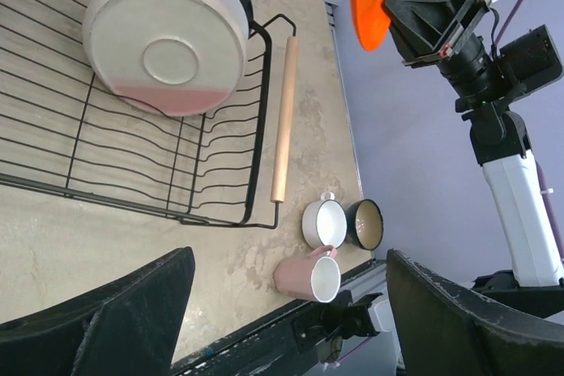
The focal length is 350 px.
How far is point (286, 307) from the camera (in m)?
0.707
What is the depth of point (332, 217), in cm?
77.2
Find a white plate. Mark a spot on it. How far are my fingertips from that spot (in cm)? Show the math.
Where the fingertips would meet: at (288, 253), depth: about 14.8 cm
White plate: at (164, 44), depth: about 44.8 cm
Ahead = object depth - fingertip depth = 44.8 - 14.8 = 30.0 cm
Right of the fingertips: about -17.6 cm
Down from the fingertips: about -21.9 cm
Straight-line distance = sqrt(ahead^2 + right^2 + down^2) = sqrt(30.0^2 + (-17.6)^2 + (-21.9)^2) = 41.1 cm
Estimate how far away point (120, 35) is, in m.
0.425
